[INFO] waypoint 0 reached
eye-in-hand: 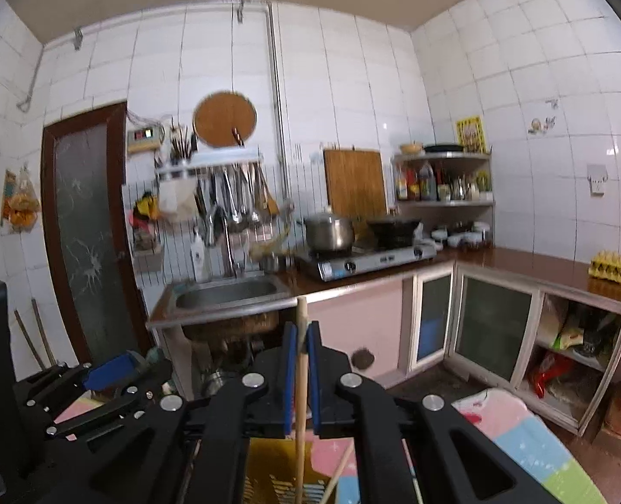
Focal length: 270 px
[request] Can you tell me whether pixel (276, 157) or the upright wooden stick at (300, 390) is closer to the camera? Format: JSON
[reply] {"result": "upright wooden stick at (300, 390)"}
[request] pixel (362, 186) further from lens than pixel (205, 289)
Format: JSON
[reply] {"result": true}
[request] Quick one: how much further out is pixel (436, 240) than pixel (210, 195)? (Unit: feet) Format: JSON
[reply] {"result_ft": 1.5}
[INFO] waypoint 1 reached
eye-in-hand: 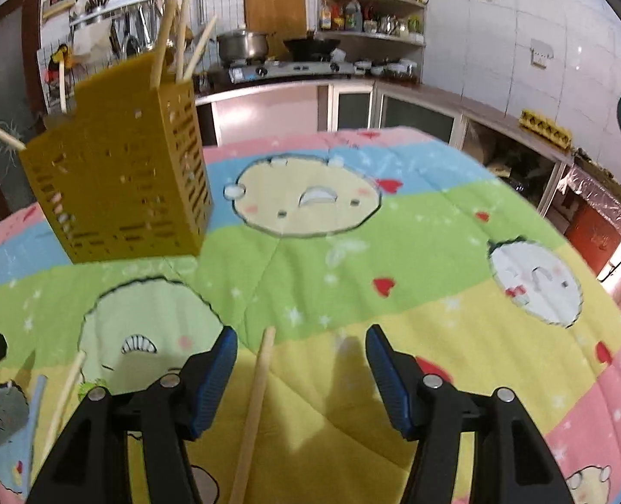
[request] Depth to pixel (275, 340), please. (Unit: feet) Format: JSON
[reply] {"result_ft": 0.5}
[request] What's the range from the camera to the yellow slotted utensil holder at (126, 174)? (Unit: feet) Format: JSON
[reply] {"result_ft": 0.5}
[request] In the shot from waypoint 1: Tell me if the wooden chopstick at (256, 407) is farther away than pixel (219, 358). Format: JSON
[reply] {"result": true}
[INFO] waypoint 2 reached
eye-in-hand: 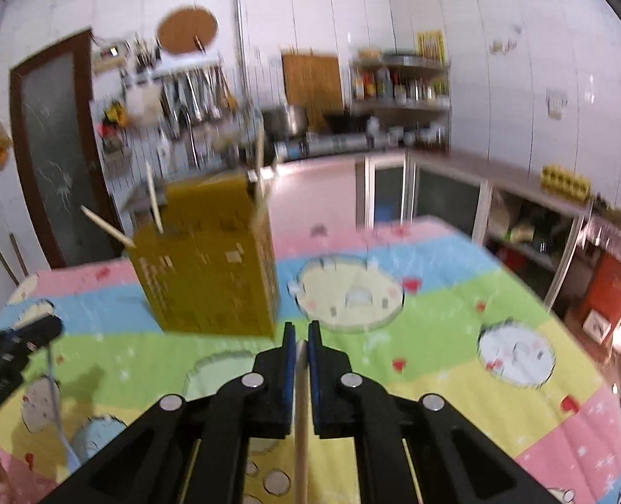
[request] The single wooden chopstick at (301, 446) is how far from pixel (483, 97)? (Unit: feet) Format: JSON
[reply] {"result_ft": 6.6}
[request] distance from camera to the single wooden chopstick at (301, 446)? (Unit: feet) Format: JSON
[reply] {"result_ft": 0.3}
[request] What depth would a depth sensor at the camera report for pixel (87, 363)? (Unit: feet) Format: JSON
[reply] {"result_ft": 0.8}
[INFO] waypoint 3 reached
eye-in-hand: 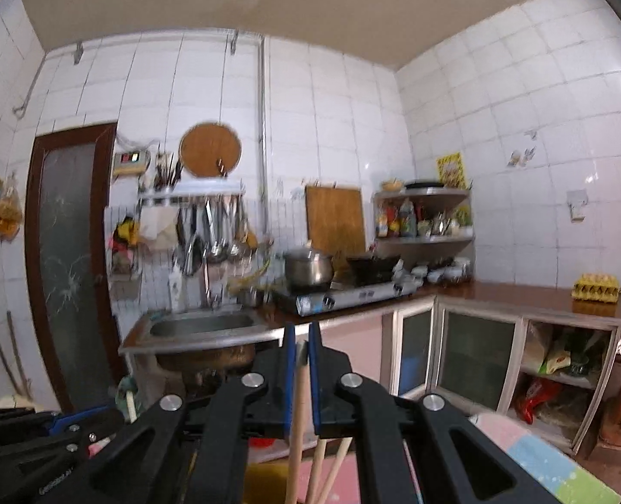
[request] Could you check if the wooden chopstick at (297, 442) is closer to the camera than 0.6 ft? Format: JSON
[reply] {"result": true}
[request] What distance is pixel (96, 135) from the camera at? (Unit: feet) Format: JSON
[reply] {"result_ft": 3.5}
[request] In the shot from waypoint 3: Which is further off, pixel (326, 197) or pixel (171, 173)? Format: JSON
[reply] {"result": "pixel (326, 197)"}
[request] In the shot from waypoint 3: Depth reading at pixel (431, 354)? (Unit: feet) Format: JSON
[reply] {"result_ft": 4.5}
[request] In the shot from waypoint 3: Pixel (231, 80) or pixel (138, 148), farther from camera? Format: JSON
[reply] {"result": "pixel (231, 80)"}
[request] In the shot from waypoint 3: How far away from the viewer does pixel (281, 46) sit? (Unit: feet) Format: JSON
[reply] {"result_ft": 5.2}
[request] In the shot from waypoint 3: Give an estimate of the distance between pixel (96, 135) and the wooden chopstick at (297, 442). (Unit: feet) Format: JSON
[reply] {"result_ft": 5.8}
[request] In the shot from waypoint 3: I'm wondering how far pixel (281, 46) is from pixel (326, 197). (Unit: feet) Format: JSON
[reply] {"result_ft": 4.2}
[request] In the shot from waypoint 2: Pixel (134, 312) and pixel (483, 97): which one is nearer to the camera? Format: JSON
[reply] {"result": "pixel (134, 312)"}
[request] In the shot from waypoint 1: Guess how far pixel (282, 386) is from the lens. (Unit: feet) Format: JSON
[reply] {"result_ft": 0.4}
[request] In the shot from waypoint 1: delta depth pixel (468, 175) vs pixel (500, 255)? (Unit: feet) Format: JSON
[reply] {"result_ft": 0.3}
